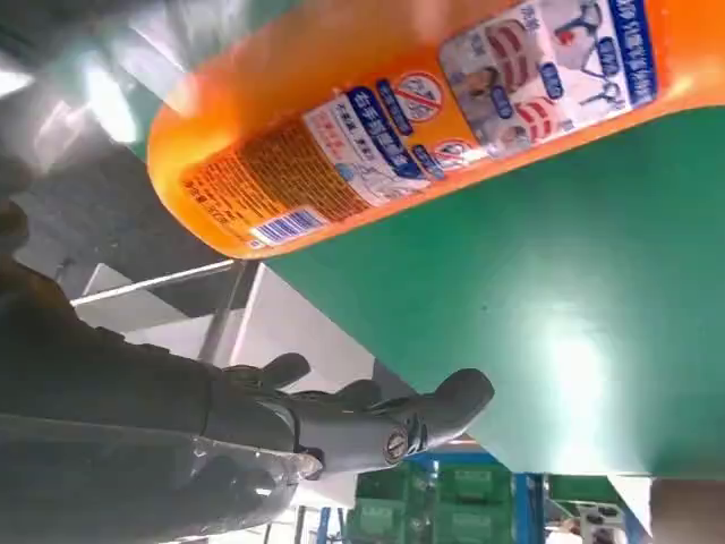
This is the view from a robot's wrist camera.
> For this image, determine the depth of the bottle at (472, 115). A rough figure will do.
147 mm
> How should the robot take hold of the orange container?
Grip it gently but firmly around its body so that it doesn't slip or get squeezed.
> Let me check the distance from the surface at (488, 64) to the bottle at (472, 115). A rough figure will do.
15 mm
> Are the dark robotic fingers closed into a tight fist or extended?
At least one of the dark fingers is extended rather than curled into a tight fist.
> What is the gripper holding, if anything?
Nothing that can be seen
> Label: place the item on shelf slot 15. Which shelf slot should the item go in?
The item should go in shelf slot 15.
> how far away is the surface at (209, 159) from the surface at (219, 154)
A rough figure will do.
5 mm
